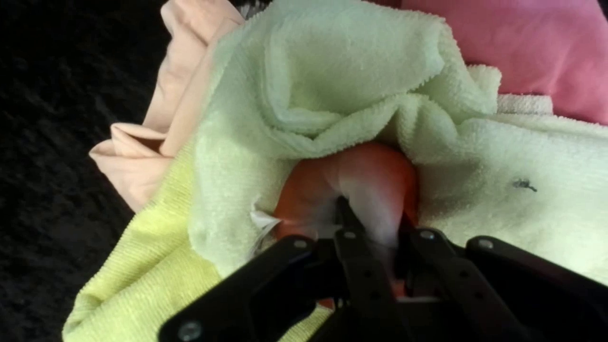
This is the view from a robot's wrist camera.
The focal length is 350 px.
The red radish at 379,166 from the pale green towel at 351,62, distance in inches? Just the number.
1.8
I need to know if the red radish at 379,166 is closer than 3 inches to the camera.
no
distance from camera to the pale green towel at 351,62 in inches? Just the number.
5.7
